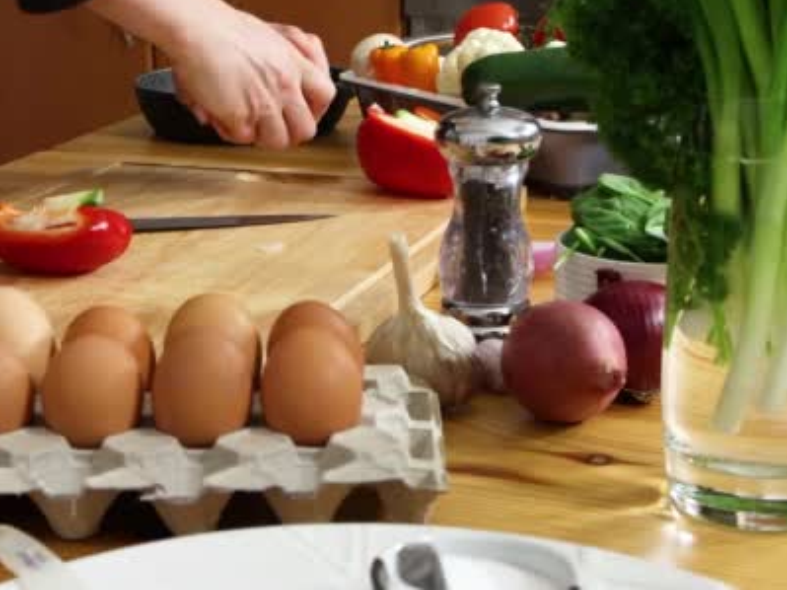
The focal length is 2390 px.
At full length, the pepper grinder measures close to 0.14 meters.
Straight-line distance, the egg carton @ (148, 466) to the pepper grinder @ (488, 214): 0.30 meters.
